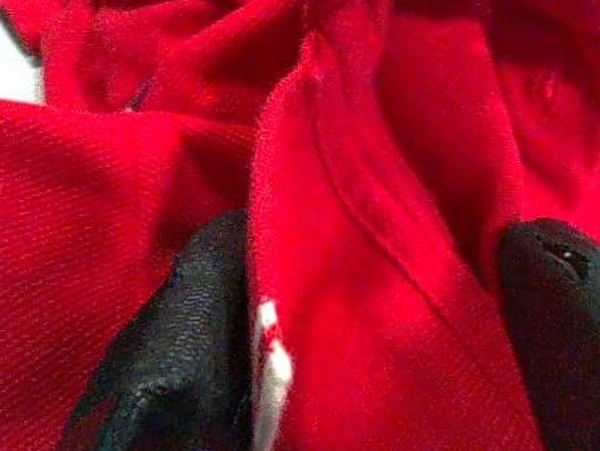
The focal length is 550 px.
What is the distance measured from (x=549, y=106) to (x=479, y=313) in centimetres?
4.9

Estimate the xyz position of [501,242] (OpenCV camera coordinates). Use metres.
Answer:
(0.036, 0.003, 0.094)

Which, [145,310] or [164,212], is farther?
[164,212]

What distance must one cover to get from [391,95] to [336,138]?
0.019 m

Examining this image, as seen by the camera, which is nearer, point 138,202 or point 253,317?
point 253,317

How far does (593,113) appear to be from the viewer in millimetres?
109

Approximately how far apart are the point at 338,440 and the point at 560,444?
35mm

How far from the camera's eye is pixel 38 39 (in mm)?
160

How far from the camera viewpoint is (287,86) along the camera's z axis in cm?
8.2

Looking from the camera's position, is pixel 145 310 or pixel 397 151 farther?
pixel 397 151

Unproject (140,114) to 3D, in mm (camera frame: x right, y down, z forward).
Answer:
(-30, -21, 102)

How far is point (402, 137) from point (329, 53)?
0.096ft

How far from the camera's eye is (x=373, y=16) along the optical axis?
9.0 cm

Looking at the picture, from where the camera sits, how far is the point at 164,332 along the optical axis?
6.4 cm

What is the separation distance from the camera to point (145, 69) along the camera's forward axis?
0.134 metres

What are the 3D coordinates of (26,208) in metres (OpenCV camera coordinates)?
(-0.042, -0.003, 0.086)

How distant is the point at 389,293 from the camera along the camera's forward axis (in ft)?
0.330

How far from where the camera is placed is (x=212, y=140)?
0.104 metres

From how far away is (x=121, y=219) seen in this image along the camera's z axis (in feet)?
0.308

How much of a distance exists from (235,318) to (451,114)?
6.3 cm
